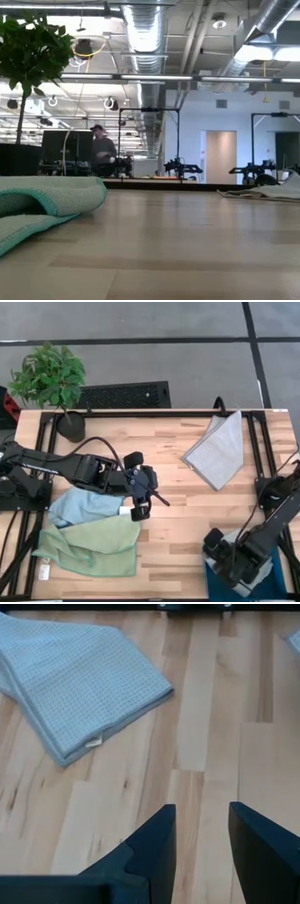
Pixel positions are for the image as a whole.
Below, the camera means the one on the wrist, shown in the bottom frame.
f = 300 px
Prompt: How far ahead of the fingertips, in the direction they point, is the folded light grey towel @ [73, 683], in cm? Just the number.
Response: 39.2

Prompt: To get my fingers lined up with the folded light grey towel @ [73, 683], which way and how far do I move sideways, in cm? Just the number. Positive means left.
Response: +17.0

